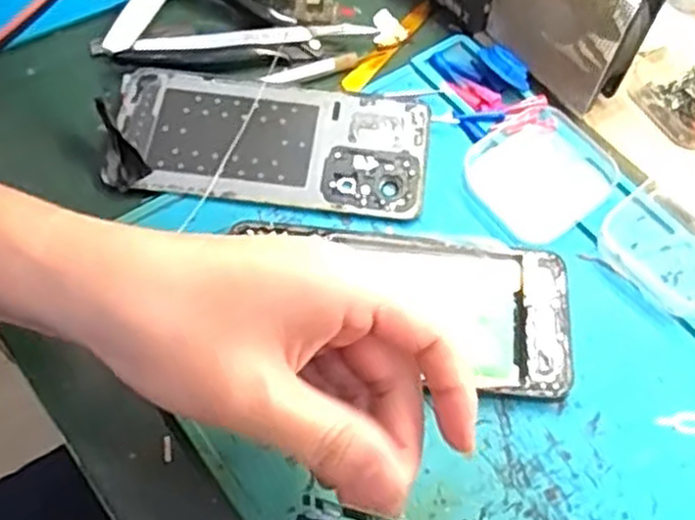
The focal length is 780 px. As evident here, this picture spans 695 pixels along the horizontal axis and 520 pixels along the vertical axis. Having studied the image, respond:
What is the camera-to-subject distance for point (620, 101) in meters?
0.437

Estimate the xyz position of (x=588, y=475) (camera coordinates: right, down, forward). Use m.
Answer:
(0.101, 0.090, 0.327)

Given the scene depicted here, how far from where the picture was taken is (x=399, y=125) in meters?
0.407

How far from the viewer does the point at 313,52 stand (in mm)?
440

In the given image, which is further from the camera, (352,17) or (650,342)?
(352,17)

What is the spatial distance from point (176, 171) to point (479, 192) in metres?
0.153

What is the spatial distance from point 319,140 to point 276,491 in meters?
0.174

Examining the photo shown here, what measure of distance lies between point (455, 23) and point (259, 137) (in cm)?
14.3

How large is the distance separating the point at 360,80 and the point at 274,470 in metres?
0.220

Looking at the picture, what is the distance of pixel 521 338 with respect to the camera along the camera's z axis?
351 mm

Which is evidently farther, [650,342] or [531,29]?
[531,29]

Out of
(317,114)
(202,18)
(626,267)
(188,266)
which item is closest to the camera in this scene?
(188,266)

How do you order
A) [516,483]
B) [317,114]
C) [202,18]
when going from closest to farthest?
[516,483] → [317,114] → [202,18]

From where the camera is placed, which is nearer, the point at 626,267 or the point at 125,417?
the point at 125,417

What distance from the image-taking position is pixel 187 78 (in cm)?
42.0

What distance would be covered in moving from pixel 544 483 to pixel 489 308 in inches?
3.11

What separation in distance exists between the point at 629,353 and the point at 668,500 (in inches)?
2.57

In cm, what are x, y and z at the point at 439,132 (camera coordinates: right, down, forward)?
(4.9, -6.8, 41.3)

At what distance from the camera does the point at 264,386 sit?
24.5 cm

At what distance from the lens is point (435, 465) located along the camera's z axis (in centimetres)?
32.8

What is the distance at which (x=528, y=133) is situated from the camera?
40.8cm

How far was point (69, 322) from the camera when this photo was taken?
24.5cm

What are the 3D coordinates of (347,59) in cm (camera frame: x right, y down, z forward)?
(0.0, -11.5, 44.0)
